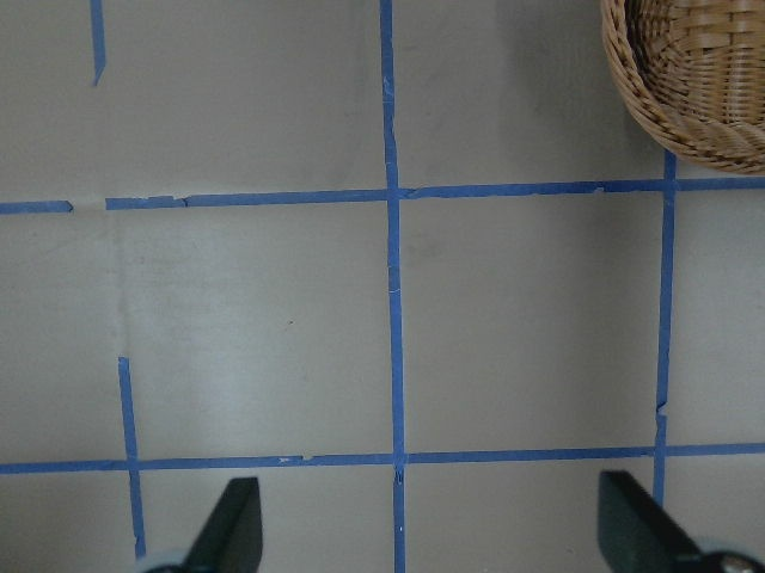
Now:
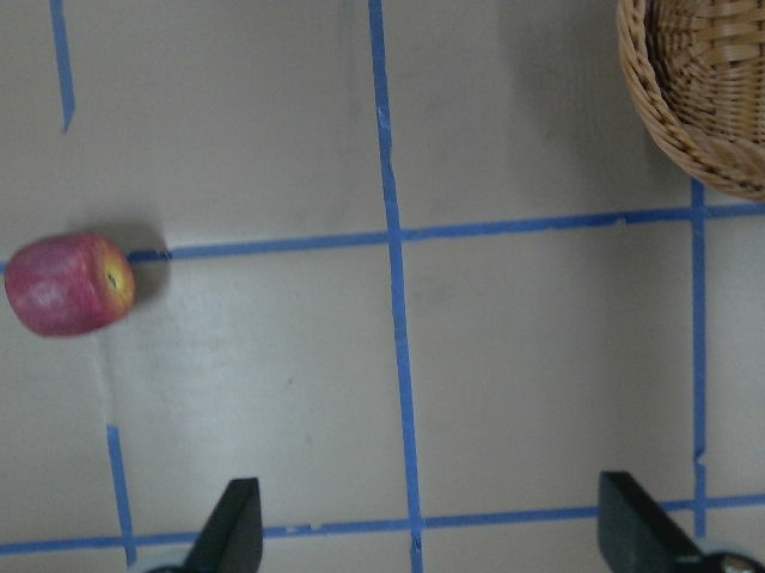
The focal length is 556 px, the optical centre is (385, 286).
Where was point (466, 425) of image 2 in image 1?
[450, 371]
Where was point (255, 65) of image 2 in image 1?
[273, 29]
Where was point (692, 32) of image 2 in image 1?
[670, 20]
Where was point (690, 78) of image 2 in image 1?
[667, 61]
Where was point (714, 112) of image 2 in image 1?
[687, 94]
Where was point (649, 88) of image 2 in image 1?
[627, 65]
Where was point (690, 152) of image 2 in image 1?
[661, 123]
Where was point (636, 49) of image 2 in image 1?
[617, 29]
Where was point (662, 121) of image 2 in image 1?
[638, 94]
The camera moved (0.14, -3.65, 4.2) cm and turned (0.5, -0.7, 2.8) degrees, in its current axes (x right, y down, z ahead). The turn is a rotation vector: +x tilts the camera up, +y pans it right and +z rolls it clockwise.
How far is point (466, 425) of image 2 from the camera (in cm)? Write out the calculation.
Same point in image 1: (450, 371)
Lens distortion: small
Corrected for the turn = (450, 371) rotated by (-0.5, 0.7, -2.8) degrees = (461, 373)
Shift in y = 373 − 425 = -52 px
Pixels from centre = 373 − 286 = 87 px
Depth = (focal length × move down − pixels from centre × move ahead) ÷ shift = (556 × (-3.65) − 87 × 4.2) ÷ (-52) = (-2029.4 − 365.4) ÷ (-52) = -2394.8 ÷ (-52) = 46.1 cm
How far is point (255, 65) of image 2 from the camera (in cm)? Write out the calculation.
Same point in image 1: (273, 29)
Lens distortion: small
Corrected for the turn = (273, 29) rotated by (-0.5, 0.7, -2.8) degrees = (268, 41)
Shift in y = 41 − 65 = -24 px
Pixels from centre = 41 − 286 = -245 px
Depth = (focal length × move down − pixels from centre × move ahead) ÷ shift = (556 × (-3.65) − (-245) × 4.2) ÷ (-24) = (-2029.4 − (-1029)) ÷ (-24) = -1000.4 ÷ (-24) = 41.7 cm
